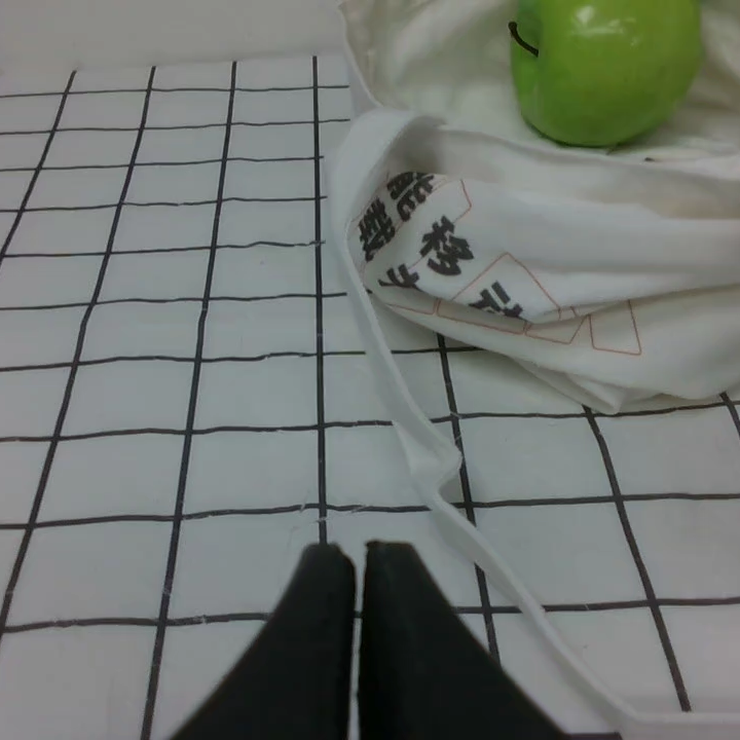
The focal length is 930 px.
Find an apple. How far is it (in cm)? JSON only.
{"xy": [605, 52], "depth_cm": 33.5}
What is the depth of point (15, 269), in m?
0.398
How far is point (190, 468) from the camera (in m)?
0.311
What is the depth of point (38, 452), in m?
0.317
